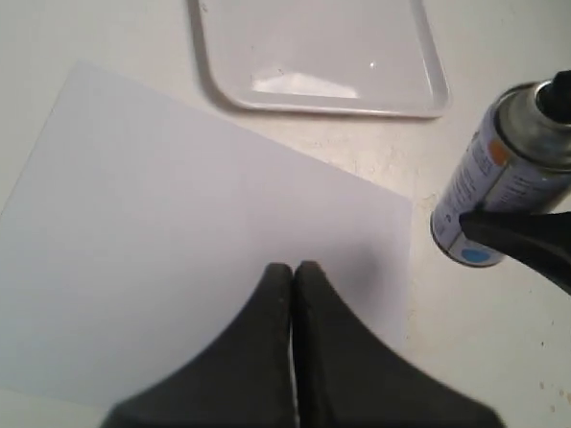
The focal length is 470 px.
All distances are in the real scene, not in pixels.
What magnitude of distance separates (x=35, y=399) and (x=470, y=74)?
1.668 feet

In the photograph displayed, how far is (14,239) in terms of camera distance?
286mm

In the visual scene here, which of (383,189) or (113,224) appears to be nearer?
(113,224)

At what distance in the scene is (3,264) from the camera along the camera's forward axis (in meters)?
0.280

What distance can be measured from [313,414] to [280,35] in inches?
15.64

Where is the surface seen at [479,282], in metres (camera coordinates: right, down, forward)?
(0.182, 0.064, 0.447)

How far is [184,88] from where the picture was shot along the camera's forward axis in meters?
0.363

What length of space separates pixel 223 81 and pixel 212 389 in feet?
1.104

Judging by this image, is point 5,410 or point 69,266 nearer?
point 5,410

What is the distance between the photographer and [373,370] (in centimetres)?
7.0

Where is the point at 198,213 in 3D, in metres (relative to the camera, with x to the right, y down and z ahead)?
(-0.063, 0.000, 0.341)

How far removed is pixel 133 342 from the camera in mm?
300

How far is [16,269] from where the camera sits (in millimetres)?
282

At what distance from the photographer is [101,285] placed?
0.300 meters

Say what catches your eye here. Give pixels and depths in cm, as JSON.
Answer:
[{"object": "tray", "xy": [317, 91], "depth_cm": 42.2}, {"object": "paper", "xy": [197, 230], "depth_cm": 33.8}, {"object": "can", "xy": [504, 182], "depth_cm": 24.6}]

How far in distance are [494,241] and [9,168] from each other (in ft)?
0.964

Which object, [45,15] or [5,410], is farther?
[45,15]

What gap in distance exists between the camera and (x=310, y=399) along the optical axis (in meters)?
0.079
